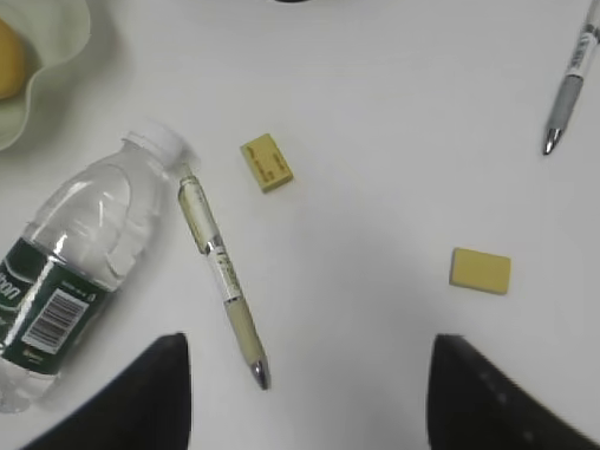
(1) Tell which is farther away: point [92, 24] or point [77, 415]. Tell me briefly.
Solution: Out of point [92, 24] and point [77, 415], the one further from the camera is point [92, 24].
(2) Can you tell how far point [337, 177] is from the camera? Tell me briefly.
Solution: The camera is separated from point [337, 177] by 36.6cm.
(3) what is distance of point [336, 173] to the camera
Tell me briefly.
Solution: Looking through the camera, point [336, 173] is about 36.7cm away.
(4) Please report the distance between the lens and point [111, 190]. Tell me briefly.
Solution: The range from the camera to point [111, 190] is 32.4cm.
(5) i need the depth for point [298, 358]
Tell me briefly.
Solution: Point [298, 358] has a depth from the camera of 34.0cm.
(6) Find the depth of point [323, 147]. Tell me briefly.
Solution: Measured from the camera, point [323, 147] is 37.2cm away.
